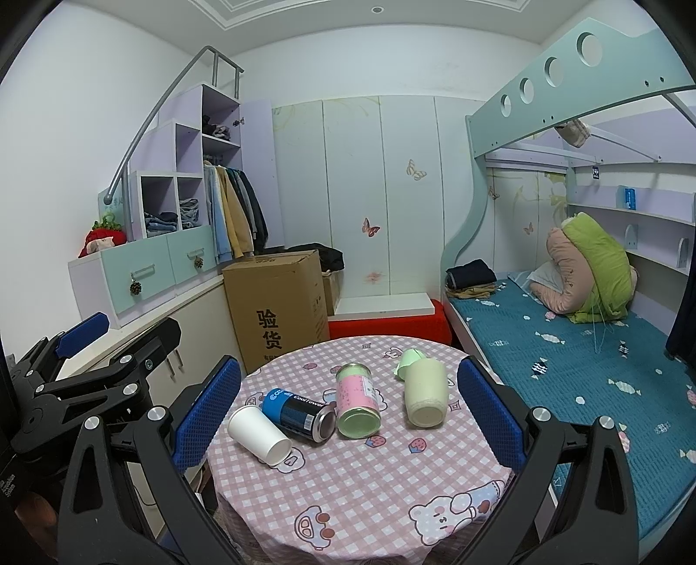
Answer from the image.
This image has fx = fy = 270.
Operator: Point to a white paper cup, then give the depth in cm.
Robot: (x=258, y=432), 33.6 cm
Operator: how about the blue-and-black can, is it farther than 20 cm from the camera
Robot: Yes
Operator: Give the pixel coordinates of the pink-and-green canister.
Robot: (x=358, y=399)
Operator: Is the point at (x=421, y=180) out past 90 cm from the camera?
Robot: Yes
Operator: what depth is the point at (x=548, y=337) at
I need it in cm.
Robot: 100.6 cm
